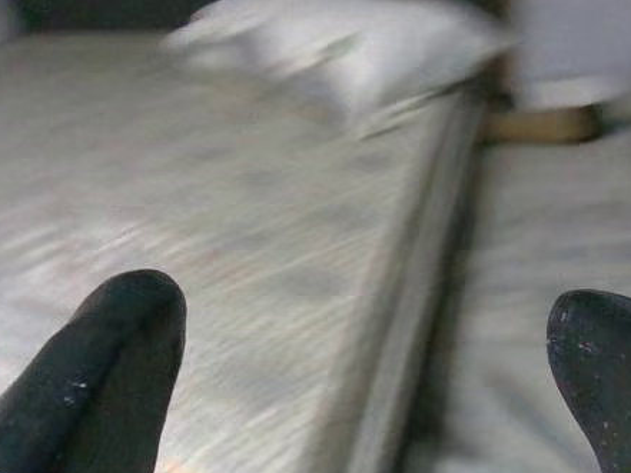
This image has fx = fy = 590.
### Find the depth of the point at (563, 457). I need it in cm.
89

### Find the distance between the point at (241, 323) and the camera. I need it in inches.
25

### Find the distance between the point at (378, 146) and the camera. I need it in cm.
94

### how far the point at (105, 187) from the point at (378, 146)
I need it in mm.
440

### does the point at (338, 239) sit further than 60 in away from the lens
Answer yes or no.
No

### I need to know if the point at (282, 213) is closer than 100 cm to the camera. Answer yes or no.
Yes

